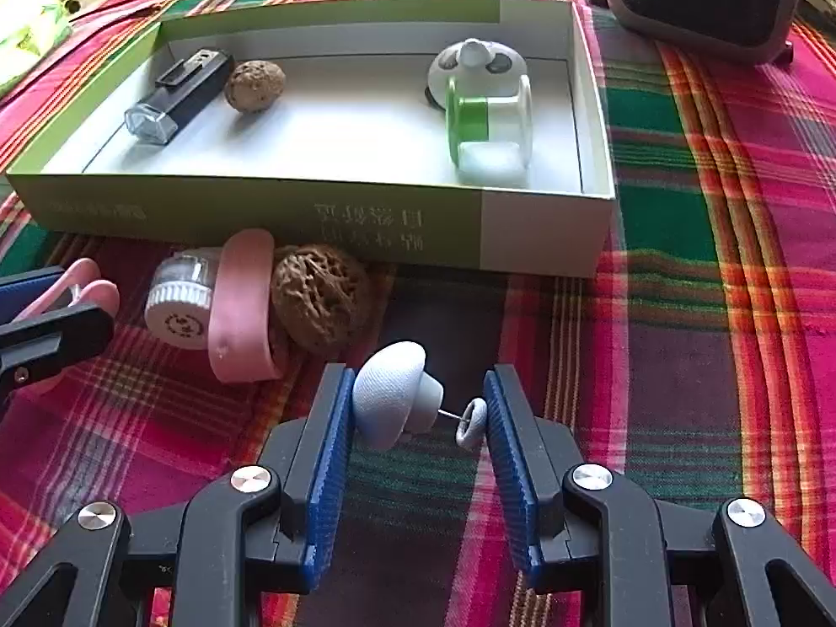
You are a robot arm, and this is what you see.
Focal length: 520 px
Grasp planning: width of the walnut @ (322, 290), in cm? 2.9 cm.
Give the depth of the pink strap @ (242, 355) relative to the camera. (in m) 0.133 m.
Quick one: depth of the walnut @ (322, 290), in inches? 5.4 in.
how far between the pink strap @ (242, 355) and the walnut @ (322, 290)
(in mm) 28 mm.
